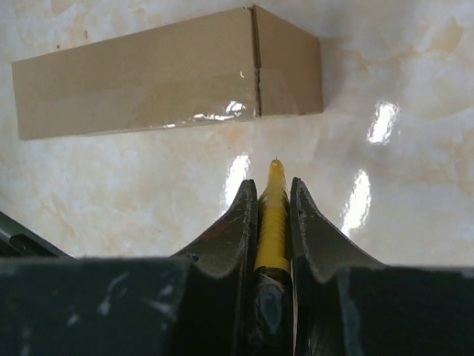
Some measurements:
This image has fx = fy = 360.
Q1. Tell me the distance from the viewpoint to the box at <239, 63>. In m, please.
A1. 0.164

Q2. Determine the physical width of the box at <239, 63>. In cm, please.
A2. 5.0

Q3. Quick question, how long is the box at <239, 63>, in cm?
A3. 19.8

